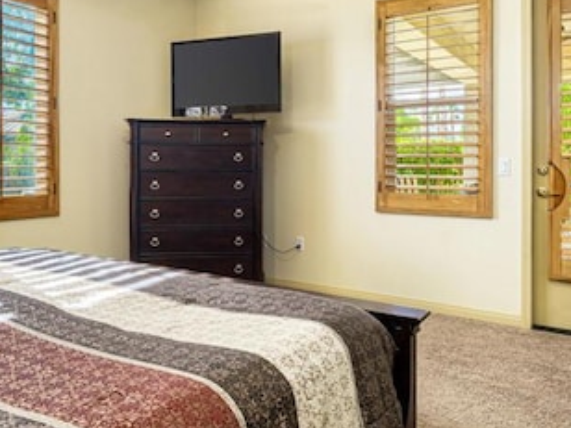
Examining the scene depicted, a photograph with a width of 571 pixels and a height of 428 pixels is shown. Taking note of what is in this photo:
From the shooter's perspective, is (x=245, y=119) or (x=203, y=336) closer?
(x=203, y=336)

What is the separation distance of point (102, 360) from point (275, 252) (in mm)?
3486

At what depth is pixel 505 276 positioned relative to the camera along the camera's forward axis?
11.0ft

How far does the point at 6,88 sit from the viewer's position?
339 centimetres

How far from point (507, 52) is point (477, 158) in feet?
2.33

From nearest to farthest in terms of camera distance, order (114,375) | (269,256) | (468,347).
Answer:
1. (114,375)
2. (468,347)
3. (269,256)

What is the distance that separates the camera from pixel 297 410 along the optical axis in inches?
41.2

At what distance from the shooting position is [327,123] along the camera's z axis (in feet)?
13.5

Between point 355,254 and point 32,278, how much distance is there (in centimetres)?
267

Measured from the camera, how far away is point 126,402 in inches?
34.4

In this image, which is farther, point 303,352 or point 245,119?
point 245,119

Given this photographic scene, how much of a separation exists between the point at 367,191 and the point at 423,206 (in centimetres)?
47

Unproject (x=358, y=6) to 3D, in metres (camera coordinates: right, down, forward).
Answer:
(0.57, -1.60, 3.86)

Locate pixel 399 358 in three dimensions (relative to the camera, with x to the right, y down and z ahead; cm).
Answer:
(33, 41, 152)

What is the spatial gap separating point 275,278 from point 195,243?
96 centimetres

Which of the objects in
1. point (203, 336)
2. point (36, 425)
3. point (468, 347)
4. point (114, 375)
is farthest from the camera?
point (468, 347)

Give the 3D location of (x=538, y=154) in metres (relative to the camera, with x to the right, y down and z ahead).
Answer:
(1.62, -0.39, 3.23)

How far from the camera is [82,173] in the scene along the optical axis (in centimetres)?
393

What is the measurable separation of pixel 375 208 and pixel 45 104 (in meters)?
2.47

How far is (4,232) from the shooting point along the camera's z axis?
3.46 meters

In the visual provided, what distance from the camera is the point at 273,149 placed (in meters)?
4.48

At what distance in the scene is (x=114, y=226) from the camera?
420cm

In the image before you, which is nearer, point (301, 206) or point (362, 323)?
point (362, 323)
